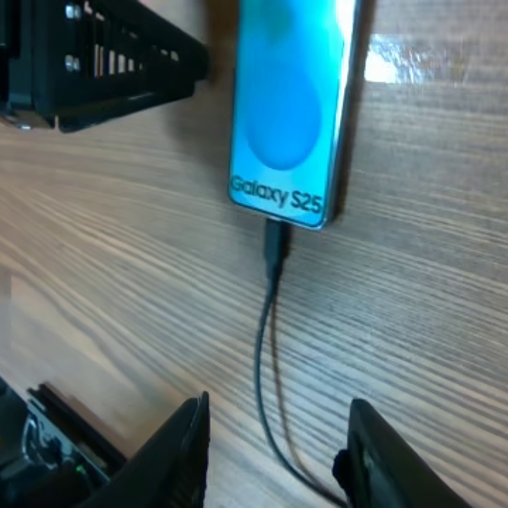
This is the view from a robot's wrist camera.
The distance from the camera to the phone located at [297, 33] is 0.216 m.
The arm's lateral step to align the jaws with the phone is 0.008 m right.
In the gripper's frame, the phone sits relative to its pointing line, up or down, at 0.076 m up.
